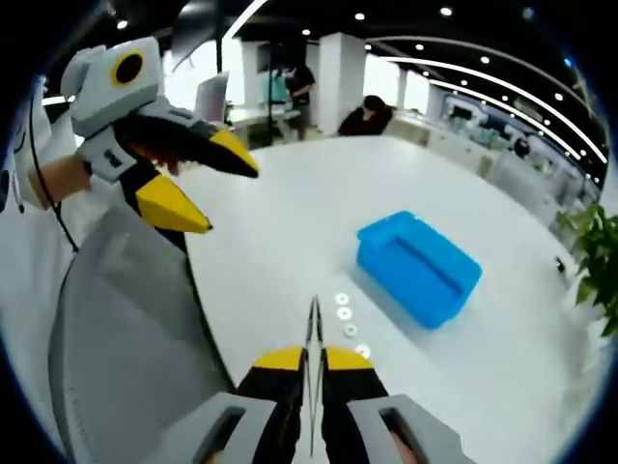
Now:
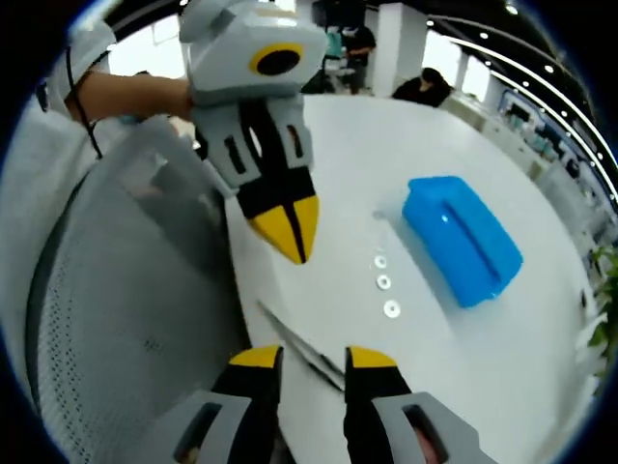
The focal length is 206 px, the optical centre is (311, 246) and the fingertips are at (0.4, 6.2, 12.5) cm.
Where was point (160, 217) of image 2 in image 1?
[138, 294]
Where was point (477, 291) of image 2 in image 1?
[441, 311]
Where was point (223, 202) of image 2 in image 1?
[189, 272]
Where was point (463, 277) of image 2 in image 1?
[424, 306]
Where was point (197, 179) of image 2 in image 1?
[163, 252]
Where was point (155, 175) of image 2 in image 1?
[124, 249]
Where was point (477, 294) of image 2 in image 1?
[442, 313]
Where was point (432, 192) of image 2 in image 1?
[381, 235]
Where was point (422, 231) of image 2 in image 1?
[377, 274]
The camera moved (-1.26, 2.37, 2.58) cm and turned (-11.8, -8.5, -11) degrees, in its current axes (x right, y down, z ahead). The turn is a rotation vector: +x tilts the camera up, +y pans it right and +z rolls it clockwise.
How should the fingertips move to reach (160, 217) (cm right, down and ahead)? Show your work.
In image 1: (138, 294)
Lens distortion: too large to triangulate
Estimated depth: about 17.8 cm
Right of the camera: about -16.4 cm
Down from the camera: about -3.3 cm
Offset = (right, down, depth) - fingertips = (-16.4, -3.3, 17.8) - (0.4, 6.2, 12.5) = (-16.8, -9.5, 5.3) cm
Between the fingers? no
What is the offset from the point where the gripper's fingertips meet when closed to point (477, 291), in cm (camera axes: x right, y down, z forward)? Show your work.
In image 1: (441, 311)
Lens distortion: too large to triangulate
Estimated depth: about 15.7 cm
Right of the camera: about 17.1 cm
Down from the camera: about 4.6 cm
Offset = (right, down, depth) - fingertips = (17.1, 4.6, 15.7) - (0.4, 6.2, 12.5) = (16.7, -1.6, 3.2) cm
Between the fingers? no
